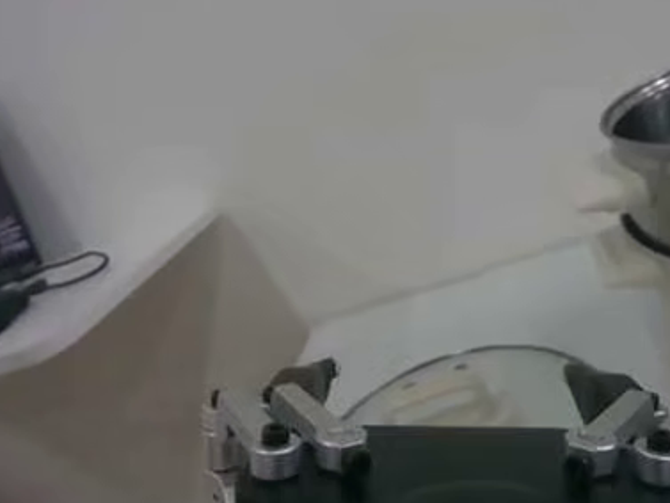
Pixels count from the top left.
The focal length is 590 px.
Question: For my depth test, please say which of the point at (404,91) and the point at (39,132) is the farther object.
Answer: the point at (39,132)

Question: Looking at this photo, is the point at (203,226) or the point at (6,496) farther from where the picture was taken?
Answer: the point at (6,496)

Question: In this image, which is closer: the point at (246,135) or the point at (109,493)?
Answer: the point at (246,135)

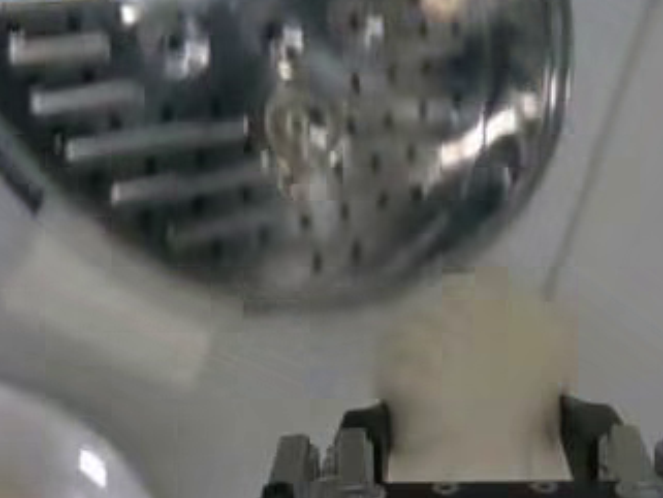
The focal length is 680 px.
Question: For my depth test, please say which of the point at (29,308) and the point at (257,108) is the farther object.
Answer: the point at (29,308)

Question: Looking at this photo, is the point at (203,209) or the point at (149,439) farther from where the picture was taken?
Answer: the point at (149,439)

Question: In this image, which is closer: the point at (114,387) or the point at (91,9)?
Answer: the point at (91,9)

